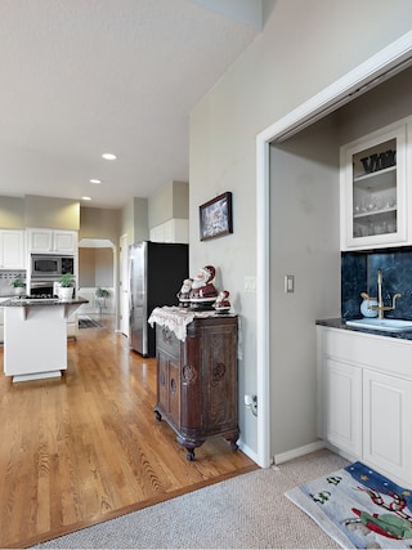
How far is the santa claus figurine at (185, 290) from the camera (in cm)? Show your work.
Edge pixels: (188, 278), (183, 306)
Real size: about 22.0 cm
Size in pixels = sqrt((188 - 183)^2 + (306 - 278)^2) = 28 px
Focal length: about 340 px
Distance from the camera = focal length * real size / size in pixels = 340 * 22.0 / 28 = 267.1 cm
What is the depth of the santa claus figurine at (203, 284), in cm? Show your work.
Edge pixels: (206, 265), (206, 299)
Real size: about 25.4 cm
Size in pixels = 299 - 265 = 34 px
Distance from the camera = focal length * real size / size in pixels = 340 * 25.4 / 34 = 254.0 cm
